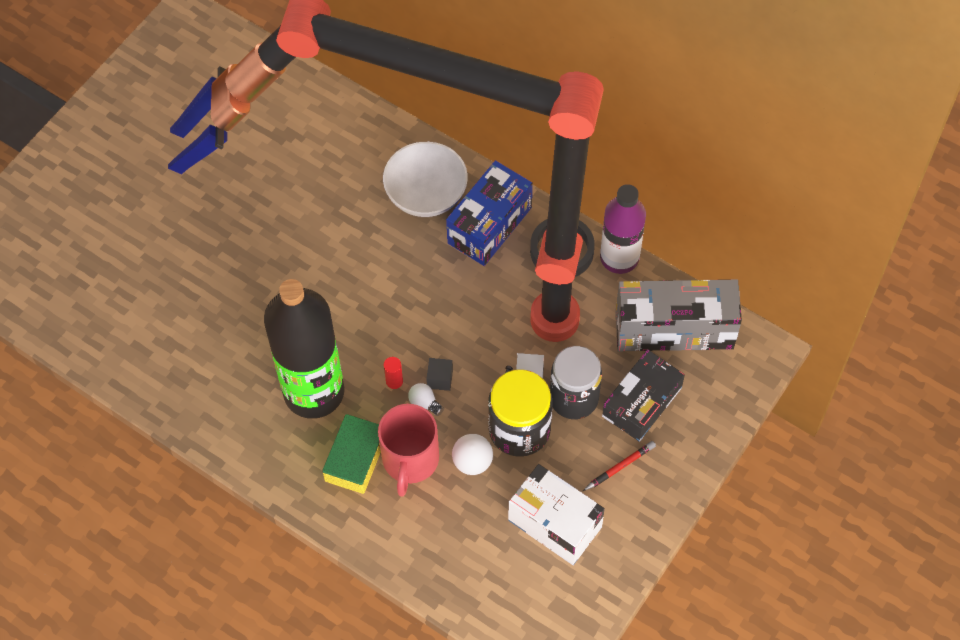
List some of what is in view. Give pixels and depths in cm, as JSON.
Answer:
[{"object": "bulb", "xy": [424, 398], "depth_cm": 248.9}, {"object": "mug", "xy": [408, 444], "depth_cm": 248.6}]

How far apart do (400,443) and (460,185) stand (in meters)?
0.42

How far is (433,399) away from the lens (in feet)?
8.18

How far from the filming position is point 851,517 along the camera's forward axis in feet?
10.86

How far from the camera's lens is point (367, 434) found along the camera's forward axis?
8.058ft

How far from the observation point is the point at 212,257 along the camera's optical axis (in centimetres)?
262.8

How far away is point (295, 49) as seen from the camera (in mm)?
2192

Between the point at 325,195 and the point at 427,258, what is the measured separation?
19.0cm

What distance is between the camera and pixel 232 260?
8.614ft

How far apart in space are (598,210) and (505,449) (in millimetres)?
834

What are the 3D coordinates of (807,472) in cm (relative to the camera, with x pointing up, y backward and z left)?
(-28.9, -335.1, -62.0)

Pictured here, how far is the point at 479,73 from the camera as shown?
2090 mm

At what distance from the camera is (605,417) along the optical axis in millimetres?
2501

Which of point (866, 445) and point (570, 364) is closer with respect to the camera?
point (570, 364)

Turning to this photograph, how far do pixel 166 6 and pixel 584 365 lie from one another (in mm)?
950

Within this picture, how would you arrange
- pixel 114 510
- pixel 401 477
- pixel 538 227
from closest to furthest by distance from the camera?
pixel 401 477 → pixel 538 227 → pixel 114 510

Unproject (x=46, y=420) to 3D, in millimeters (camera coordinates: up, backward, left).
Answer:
(-194, -3412, 836)

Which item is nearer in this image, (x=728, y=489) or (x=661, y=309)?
(x=661, y=309)
